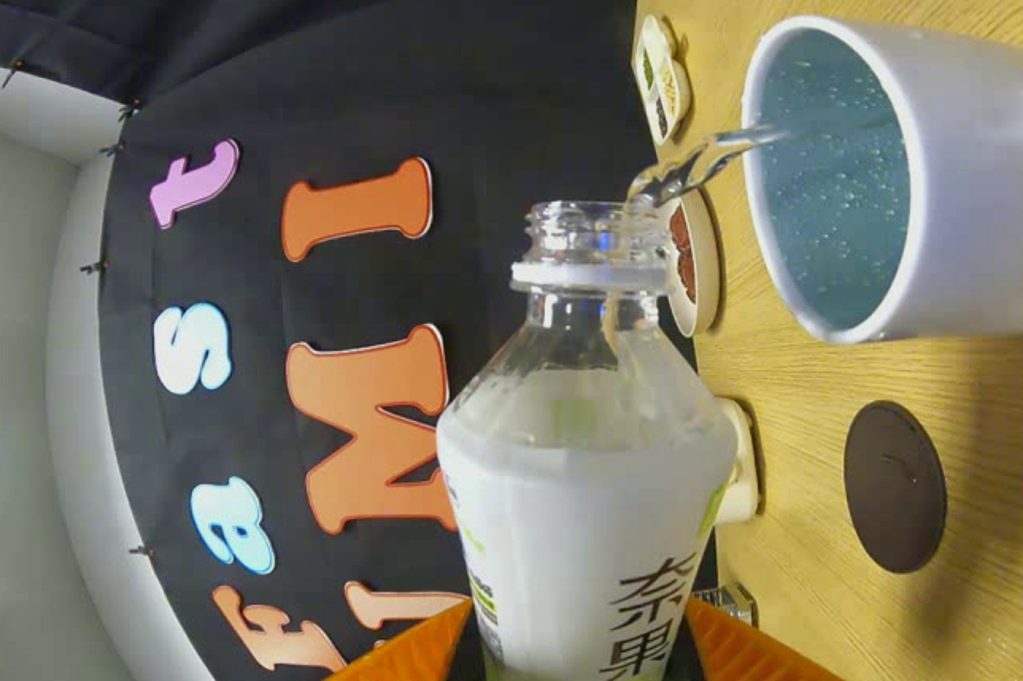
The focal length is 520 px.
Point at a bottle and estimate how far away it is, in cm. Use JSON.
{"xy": [586, 443], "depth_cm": 8.5}
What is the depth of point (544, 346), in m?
0.095
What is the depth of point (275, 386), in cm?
79.6
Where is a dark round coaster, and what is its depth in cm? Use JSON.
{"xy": [890, 454], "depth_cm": 23.3}
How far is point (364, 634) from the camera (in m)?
0.809
